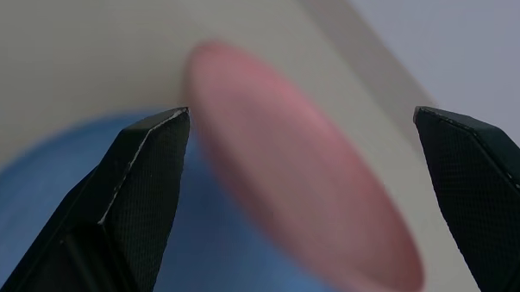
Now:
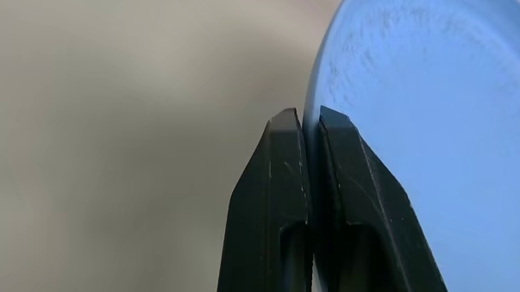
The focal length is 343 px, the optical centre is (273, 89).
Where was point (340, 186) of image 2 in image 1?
on the gripper
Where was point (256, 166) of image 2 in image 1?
on the gripper
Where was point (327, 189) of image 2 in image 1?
on the gripper
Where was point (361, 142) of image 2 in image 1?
on the gripper
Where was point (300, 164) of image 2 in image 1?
on the gripper
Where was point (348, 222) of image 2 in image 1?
on the gripper
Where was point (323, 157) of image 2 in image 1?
on the gripper
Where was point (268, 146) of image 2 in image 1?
on the gripper
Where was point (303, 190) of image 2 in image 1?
on the gripper
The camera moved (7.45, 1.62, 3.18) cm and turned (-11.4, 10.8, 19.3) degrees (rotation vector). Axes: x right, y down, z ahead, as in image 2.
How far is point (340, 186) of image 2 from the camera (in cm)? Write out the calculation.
Same point in image 1: it moves with the camera, so can't triangulate
Estimated depth ~ 6.6 cm
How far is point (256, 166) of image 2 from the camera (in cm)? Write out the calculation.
Same point in image 1: it moves with the camera, so can't triangulate
Estimated depth ~ 7.0 cm
